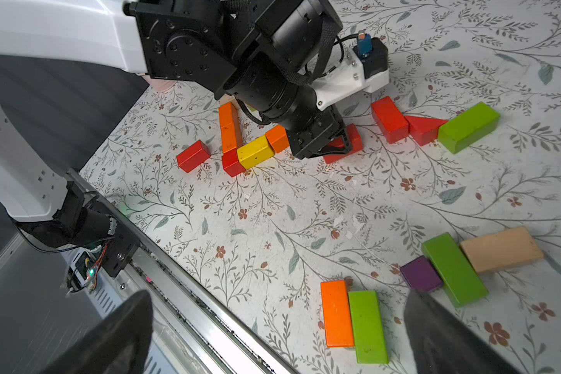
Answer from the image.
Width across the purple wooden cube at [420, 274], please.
3.2 cm

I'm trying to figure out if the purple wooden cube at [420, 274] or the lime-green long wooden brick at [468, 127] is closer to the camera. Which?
the purple wooden cube

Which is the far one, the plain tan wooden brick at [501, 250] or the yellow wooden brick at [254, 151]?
the yellow wooden brick

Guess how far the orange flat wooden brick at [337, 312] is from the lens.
28.5 cm

